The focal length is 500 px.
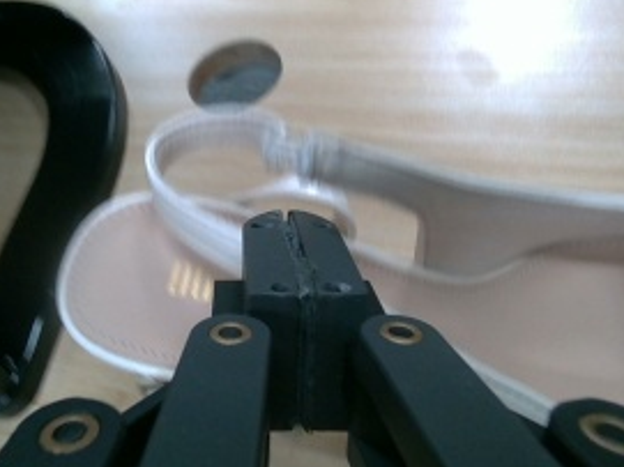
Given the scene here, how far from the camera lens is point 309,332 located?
0.081 meters

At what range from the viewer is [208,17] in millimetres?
277

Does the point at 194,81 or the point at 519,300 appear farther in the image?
the point at 194,81

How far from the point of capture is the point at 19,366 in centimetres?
17.8

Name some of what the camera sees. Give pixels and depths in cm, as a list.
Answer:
- sandal (470, 286): 18.1 cm

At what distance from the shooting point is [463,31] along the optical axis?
0.241 metres

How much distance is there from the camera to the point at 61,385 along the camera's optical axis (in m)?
0.185

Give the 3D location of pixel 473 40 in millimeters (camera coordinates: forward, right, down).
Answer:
(237, 72, -88)

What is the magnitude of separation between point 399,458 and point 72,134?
0.223 metres

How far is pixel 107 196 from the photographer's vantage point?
221 mm

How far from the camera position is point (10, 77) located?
28.2 cm

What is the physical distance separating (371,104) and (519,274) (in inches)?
3.82

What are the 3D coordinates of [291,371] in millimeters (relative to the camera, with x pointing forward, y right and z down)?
(82, -4, 23)

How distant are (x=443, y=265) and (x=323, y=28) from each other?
14.3cm

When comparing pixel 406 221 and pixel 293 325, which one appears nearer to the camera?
pixel 293 325

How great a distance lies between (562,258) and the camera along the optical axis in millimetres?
179

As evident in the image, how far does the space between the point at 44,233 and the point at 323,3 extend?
18.4cm
